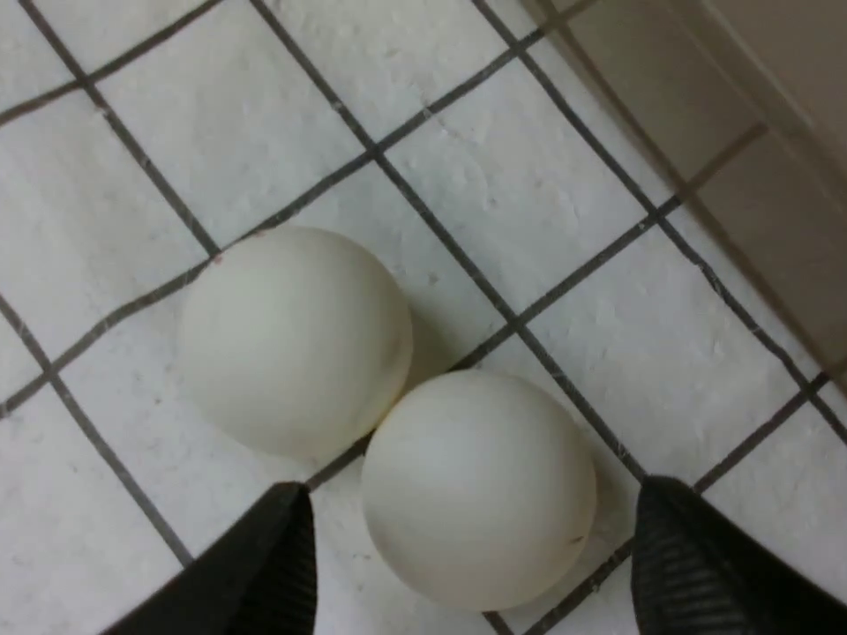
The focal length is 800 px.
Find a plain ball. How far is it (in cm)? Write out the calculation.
Location: (294, 332)
Endpoints: (203, 272), (386, 409)
Size in the image = √((386 − 203)² + (409 − 272)²) = 229 px
Actual size ≈ 3.8 cm
Distance = focal length × actual size / size in the image = 800 × 3.8 / 229 = 13.3 cm
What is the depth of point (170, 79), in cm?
16.9
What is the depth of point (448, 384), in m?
0.133
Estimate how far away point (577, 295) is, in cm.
16.6
